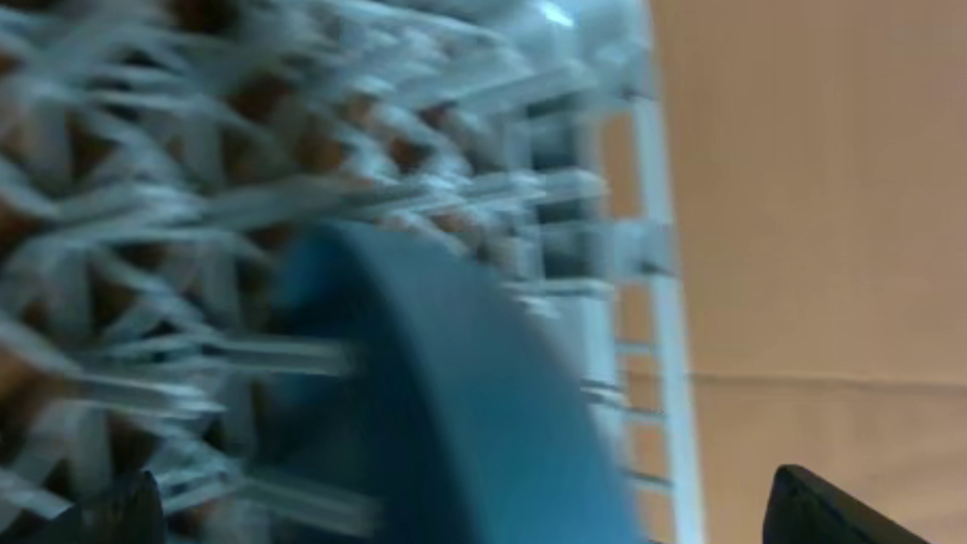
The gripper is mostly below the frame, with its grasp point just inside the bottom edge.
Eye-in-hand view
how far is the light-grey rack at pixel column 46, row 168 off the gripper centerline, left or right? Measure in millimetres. left: 144
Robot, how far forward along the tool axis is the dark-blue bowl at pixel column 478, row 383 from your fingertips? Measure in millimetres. 47
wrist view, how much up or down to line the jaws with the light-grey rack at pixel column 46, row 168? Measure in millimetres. up: 5
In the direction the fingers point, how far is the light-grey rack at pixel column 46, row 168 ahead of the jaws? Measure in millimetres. 154
